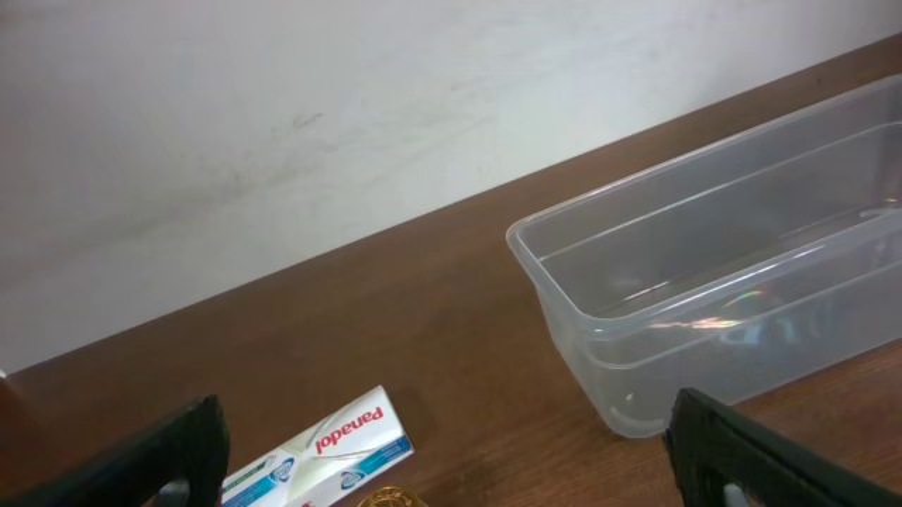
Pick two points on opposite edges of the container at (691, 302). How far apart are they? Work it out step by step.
Physical size: about 15.4 cm
Edge pixels: (701, 150), (791, 379)
Size in the image = sqrt((791 - 701)^2 + (379 - 150)^2) = 246 px
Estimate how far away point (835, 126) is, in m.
0.339
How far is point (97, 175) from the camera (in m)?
0.529
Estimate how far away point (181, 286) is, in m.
0.609
